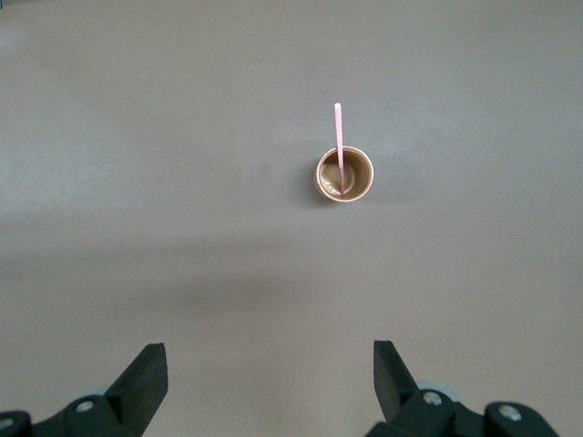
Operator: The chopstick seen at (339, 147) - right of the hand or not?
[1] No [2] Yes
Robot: [2]
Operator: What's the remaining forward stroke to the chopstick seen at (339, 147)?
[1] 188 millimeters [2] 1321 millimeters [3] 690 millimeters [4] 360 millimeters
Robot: [4]
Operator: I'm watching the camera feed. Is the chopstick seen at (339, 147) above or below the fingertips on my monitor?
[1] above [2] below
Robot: [1]
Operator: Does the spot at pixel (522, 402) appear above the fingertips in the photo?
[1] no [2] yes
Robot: [1]
